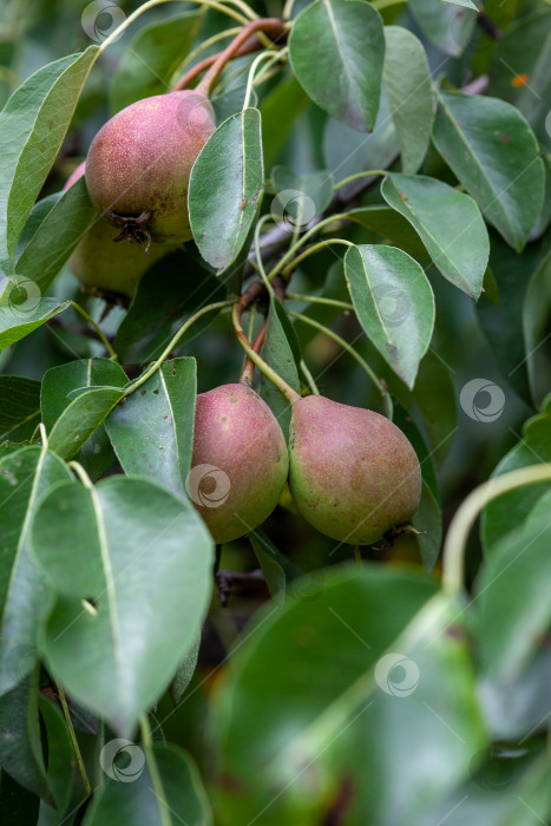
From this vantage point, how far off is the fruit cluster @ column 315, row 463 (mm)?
roughly 527 mm
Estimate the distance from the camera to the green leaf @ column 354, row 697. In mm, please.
roughly 394 mm
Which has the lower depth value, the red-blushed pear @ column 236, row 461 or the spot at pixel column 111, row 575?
the spot at pixel column 111, row 575
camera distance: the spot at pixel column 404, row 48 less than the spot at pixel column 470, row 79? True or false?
true
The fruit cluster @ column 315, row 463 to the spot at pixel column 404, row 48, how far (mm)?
roughly 234 mm
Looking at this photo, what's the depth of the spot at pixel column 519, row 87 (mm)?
roughly 729 mm
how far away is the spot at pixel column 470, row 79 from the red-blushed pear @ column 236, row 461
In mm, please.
roughly 367 mm
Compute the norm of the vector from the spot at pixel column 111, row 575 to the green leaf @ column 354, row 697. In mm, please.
roughly 89 mm
